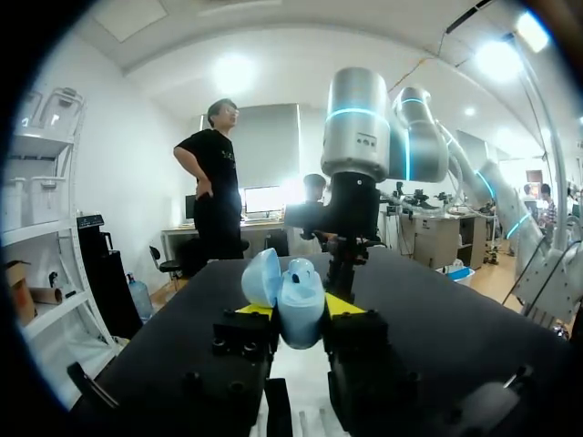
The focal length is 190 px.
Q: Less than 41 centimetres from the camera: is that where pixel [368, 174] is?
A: yes
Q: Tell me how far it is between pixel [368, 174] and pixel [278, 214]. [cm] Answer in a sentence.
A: The segment joining pixel [368, 174] and pixel [278, 214] has a length of 227.0 centimetres.
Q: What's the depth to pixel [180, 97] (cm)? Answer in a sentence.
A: Looking through the camera, pixel [180, 97] is about 179.4 centimetres away.
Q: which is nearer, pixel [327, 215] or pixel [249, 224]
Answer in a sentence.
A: In this photo, of pixel [327, 215] and pixel [249, 224], the one closer to the camera is pixel [327, 215].
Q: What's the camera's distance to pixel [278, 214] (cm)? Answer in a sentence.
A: Along the camera's viewing axis, pixel [278, 214] is 245.7 centimetres out.
